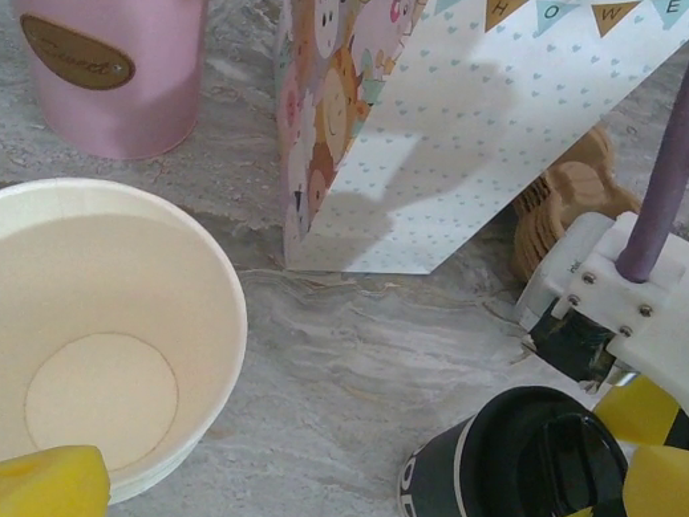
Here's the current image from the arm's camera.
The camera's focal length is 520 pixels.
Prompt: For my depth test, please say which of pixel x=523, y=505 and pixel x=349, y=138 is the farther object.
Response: pixel x=349, y=138

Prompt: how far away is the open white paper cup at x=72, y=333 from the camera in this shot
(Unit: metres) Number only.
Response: 0.225

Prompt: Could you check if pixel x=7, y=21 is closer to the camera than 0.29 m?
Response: No.

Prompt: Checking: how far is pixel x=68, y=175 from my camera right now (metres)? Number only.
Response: 0.342

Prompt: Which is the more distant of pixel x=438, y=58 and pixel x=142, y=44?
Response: pixel x=142, y=44

